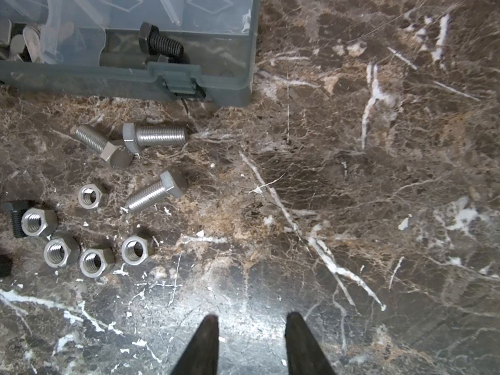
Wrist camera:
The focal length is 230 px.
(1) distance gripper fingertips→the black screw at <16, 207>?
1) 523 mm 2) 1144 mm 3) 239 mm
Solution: 3
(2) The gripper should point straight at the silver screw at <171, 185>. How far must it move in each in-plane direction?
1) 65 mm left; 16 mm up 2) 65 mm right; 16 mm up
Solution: 1
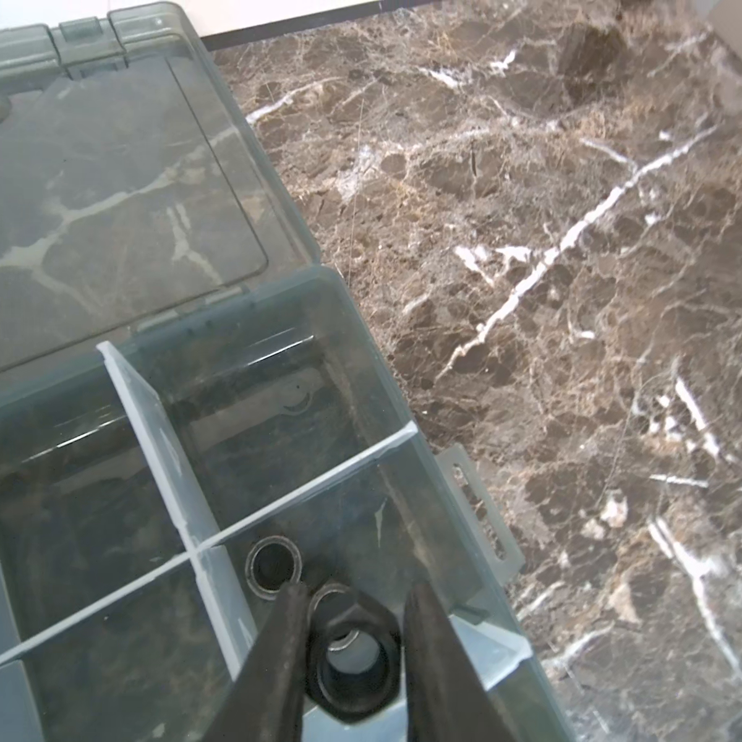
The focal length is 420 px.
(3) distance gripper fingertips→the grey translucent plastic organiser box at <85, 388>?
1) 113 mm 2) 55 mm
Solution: 1
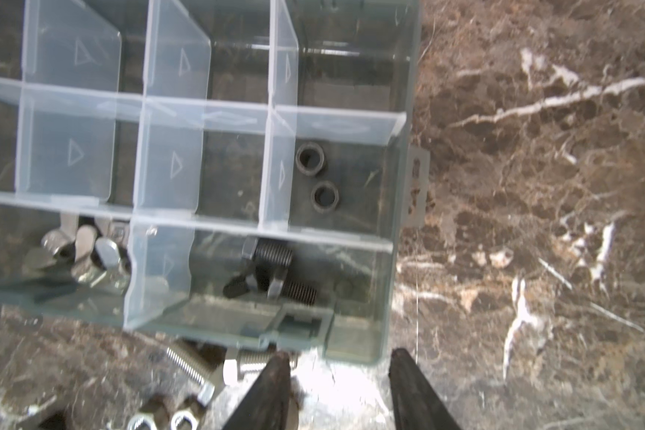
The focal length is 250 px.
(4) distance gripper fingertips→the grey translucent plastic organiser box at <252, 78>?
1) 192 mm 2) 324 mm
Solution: 1
